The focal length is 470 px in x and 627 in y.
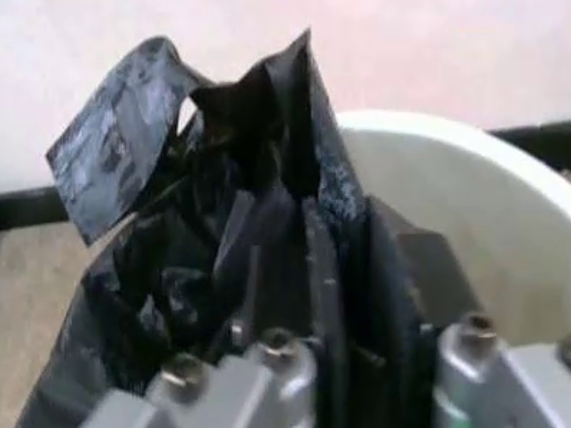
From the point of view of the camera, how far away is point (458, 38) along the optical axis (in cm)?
45.5

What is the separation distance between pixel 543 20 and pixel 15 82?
59.3 cm

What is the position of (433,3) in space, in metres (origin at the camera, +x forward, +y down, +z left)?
(0.440, -0.149, -0.140)

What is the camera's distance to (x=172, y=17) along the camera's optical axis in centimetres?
49.5

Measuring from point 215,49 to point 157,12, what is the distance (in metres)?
0.07

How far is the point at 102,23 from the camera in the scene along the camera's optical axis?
512 mm

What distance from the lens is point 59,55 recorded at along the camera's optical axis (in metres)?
0.54

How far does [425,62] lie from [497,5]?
0.08 m

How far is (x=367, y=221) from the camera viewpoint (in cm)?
12.6

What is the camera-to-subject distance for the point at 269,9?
1.550 feet

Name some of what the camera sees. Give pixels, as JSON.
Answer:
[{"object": "garbage bag", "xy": [175, 252]}]

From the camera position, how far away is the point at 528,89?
473 millimetres

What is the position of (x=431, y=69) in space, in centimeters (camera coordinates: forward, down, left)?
(47.9, -11.1, -14.9)

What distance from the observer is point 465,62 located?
0.47 meters
